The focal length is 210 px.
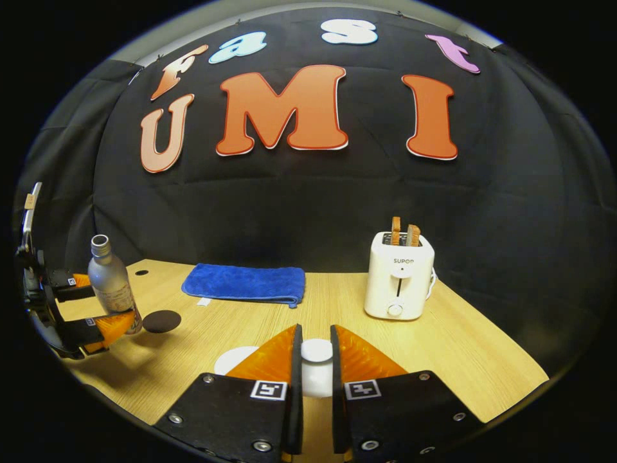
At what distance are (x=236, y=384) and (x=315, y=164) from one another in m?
0.520

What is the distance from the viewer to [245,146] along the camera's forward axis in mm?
507

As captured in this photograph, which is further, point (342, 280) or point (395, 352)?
point (342, 280)

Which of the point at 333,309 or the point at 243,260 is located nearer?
the point at 333,309

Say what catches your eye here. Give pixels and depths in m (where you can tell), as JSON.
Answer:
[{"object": "white teacup lid", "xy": [317, 350], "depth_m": 0.112}, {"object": "dark round coaster", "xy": [160, 320], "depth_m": 0.306}, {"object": "white toaster", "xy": [400, 283], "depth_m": 0.319}, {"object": "water bottle", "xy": [109, 283]}, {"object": "folded blue towel", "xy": [244, 284], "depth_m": 0.483}]

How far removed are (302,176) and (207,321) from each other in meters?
0.448

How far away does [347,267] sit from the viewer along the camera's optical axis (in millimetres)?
594

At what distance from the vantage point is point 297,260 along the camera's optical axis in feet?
1.978

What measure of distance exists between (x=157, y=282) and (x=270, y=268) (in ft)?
1.227

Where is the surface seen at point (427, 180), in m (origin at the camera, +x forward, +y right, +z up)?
(0.465, 0.316, 0.157)

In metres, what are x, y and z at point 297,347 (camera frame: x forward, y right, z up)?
(0.110, -0.008, -0.082)

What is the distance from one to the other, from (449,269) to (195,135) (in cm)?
93.8

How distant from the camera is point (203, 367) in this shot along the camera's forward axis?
20.7cm

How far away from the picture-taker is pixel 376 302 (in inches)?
13.72

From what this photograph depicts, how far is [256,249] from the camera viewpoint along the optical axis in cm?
60.5

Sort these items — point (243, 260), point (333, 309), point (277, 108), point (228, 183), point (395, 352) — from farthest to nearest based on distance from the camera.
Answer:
point (243, 260), point (228, 183), point (277, 108), point (333, 309), point (395, 352)

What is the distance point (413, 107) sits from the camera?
1.290ft

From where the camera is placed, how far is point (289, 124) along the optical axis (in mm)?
471
